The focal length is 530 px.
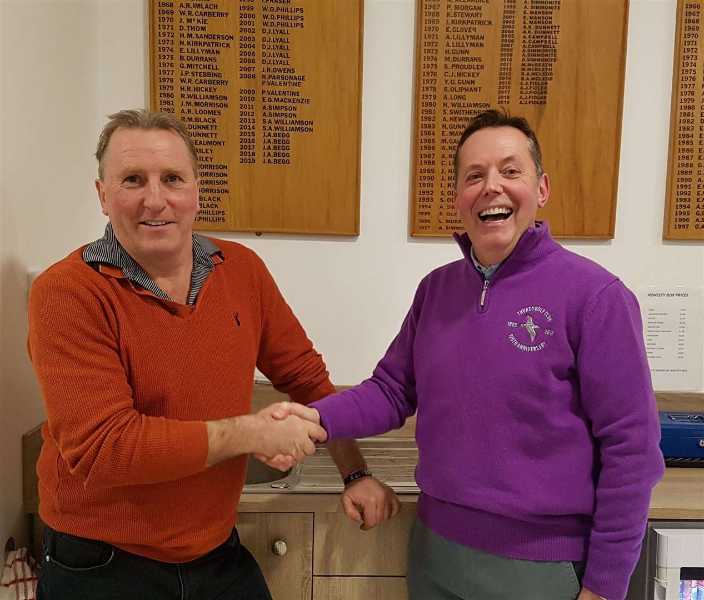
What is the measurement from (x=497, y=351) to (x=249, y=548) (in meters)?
0.81

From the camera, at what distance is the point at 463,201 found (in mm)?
1112

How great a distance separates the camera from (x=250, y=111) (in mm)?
1781

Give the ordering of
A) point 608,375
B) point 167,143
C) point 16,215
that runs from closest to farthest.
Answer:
point 608,375 → point 167,143 → point 16,215

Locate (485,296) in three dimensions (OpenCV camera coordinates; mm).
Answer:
(270, -6, 1084)

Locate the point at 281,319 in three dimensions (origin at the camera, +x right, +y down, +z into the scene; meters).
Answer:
(-0.18, 0.05, 1.36)

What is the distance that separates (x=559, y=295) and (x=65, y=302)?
934 millimetres

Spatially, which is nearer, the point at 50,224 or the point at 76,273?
the point at 76,273

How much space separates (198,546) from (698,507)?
1.18 m

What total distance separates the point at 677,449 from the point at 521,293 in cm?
92

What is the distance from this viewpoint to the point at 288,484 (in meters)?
1.38

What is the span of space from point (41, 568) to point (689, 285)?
2.11m

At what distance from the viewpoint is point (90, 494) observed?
106 cm

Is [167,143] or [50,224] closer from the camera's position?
[167,143]

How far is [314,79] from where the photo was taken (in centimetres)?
177

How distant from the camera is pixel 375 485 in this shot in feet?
4.15

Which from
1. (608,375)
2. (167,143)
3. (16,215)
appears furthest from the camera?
(16,215)

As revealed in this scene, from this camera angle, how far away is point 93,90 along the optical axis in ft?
5.80

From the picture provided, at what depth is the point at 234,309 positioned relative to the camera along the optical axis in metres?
1.22

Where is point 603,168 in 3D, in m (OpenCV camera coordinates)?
(0.86, -0.45, 1.82)

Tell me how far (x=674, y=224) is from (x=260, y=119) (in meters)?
1.47

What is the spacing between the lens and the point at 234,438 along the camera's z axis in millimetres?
1062

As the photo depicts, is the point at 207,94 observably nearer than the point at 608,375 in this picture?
No
